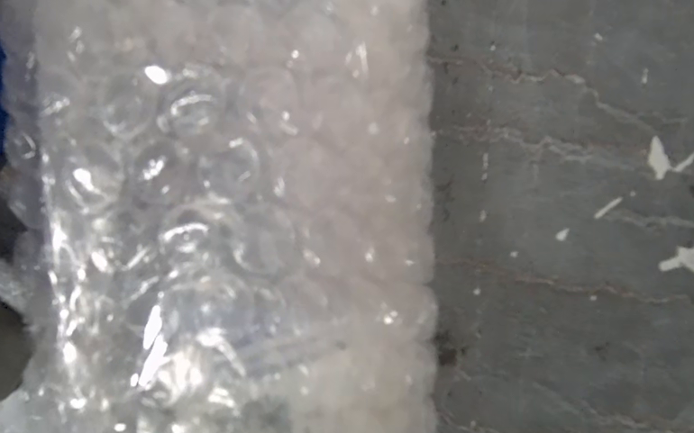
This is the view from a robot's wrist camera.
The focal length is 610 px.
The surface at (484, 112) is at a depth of 16.1 cm.
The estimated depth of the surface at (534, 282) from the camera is 15.8 cm.
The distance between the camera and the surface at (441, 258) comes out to 15.5 cm.
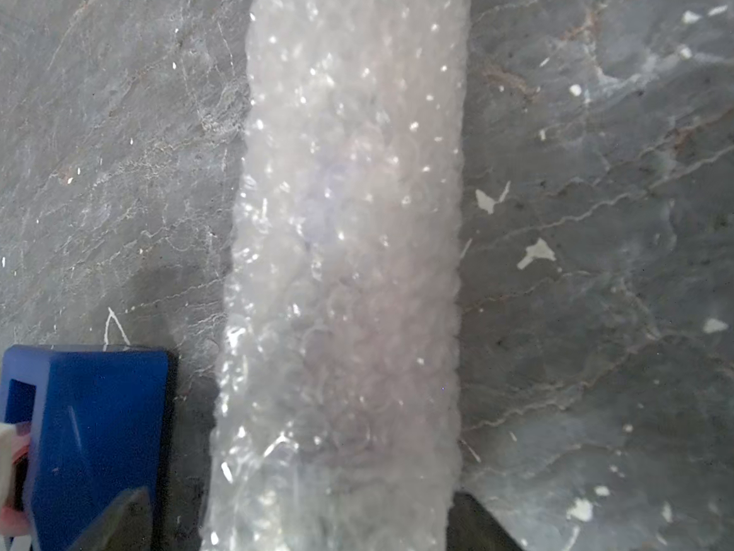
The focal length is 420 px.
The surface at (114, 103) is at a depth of 29.1 cm.
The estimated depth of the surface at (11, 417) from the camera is 18.4 cm.
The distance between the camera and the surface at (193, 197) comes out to 23.4 cm.
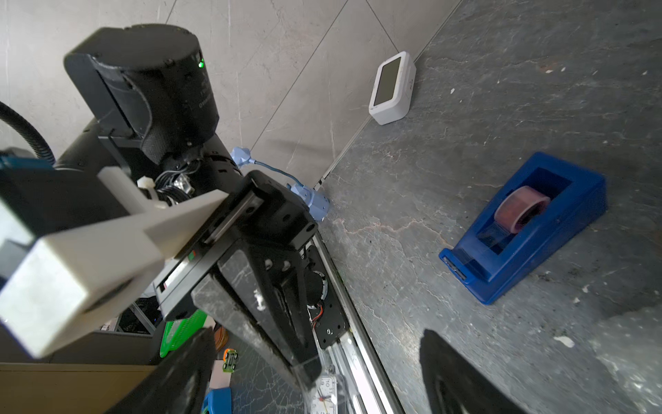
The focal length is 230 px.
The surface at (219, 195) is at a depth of 14.2 cm.
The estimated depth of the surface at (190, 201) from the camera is 12.0 cm.
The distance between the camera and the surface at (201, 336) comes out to 8.2 cm.
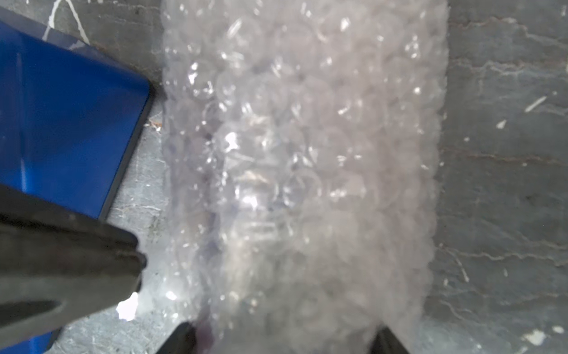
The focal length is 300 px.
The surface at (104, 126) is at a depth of 13.1 cm.
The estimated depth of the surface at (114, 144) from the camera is 14.0 cm.
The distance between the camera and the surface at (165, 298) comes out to 15.4 cm.
